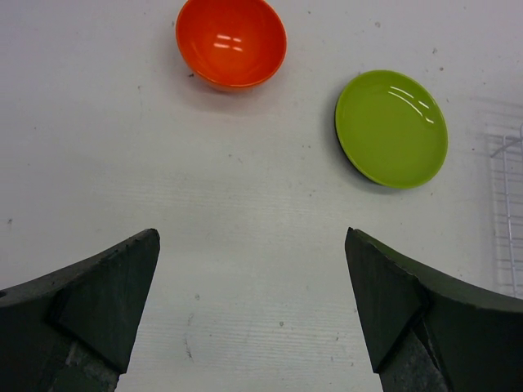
Input: In the picture, does the path from the orange-red bowl at pixel column 231, row 41 to the green plate at pixel column 391, row 128 go down or up?
Output: down
Input: Which direction, right or left, takes the gripper closer to the green plate at pixel column 391, row 128?
Output: right
Input: Along the image's horizontal axis, which side of the jaws does the orange-red bowl at pixel column 231, row 41 fall on?
Output: left
